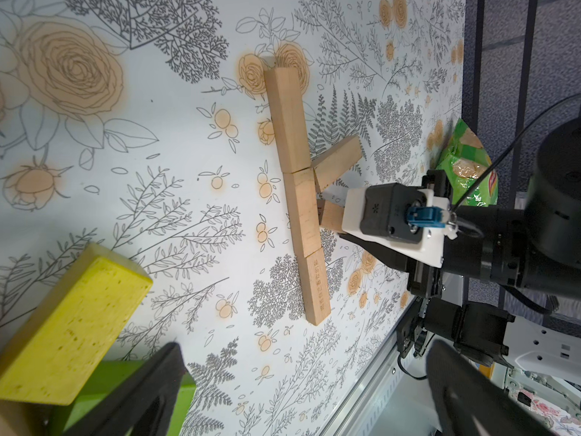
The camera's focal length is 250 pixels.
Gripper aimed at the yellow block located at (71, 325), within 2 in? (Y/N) N
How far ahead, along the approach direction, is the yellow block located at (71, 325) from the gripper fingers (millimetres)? 15 mm
